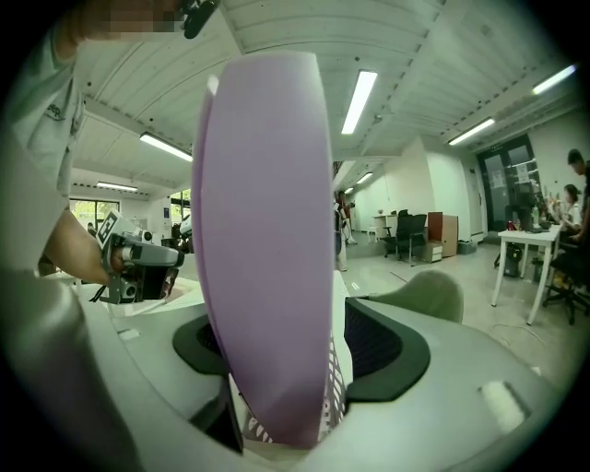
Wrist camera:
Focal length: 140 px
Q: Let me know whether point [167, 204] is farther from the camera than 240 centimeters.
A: Yep.
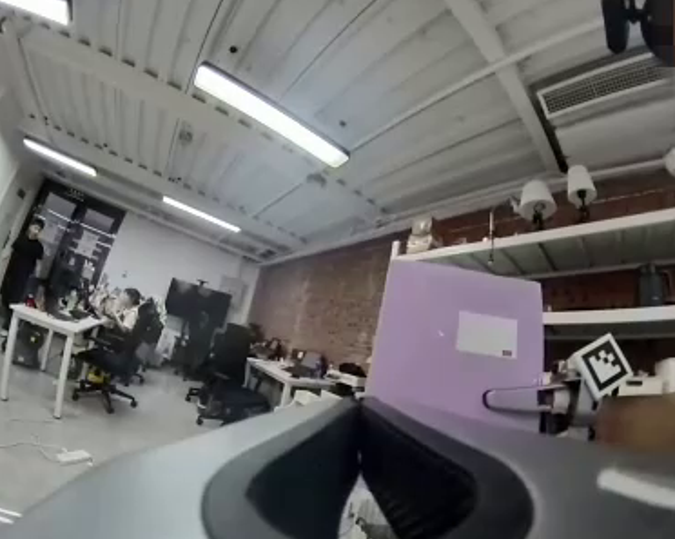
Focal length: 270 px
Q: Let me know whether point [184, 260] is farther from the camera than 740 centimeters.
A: Nope.
